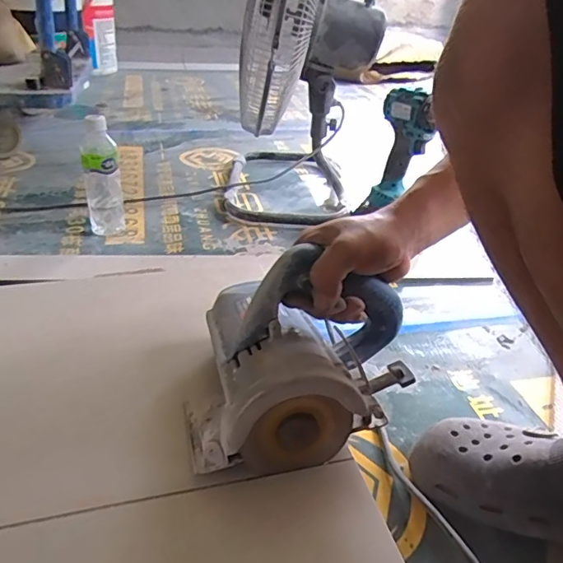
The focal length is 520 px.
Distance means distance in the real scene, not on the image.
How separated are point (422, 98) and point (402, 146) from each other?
0.085 m

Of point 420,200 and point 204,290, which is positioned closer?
point 420,200

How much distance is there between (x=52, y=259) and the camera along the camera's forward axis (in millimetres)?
797

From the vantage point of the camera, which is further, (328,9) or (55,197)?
(55,197)

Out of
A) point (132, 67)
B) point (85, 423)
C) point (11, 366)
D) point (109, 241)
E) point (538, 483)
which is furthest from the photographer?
point (132, 67)

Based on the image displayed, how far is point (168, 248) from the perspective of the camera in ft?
2.887

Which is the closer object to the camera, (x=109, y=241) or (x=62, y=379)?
(x=62, y=379)

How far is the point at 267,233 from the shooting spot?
0.959m

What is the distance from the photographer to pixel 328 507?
416 mm

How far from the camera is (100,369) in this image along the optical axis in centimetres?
54.1

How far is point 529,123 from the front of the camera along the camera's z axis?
0.268m

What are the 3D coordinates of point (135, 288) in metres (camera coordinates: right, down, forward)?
(-0.189, 0.009, 0.667)

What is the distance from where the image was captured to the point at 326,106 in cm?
103.4

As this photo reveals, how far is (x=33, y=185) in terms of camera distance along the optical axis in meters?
1.076

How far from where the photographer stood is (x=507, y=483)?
0.445m

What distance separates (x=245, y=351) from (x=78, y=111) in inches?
53.02

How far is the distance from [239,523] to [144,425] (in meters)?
0.136

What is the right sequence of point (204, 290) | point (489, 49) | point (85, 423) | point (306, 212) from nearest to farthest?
point (489, 49), point (85, 423), point (204, 290), point (306, 212)

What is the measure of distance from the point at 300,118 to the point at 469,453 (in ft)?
4.521

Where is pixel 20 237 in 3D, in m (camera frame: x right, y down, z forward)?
(-0.445, -0.075, 0.882)

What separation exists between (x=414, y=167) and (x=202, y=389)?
21.74 inches

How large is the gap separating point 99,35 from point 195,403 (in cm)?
197.5

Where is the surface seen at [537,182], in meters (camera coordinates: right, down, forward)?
(0.138, -0.054, 0.279)
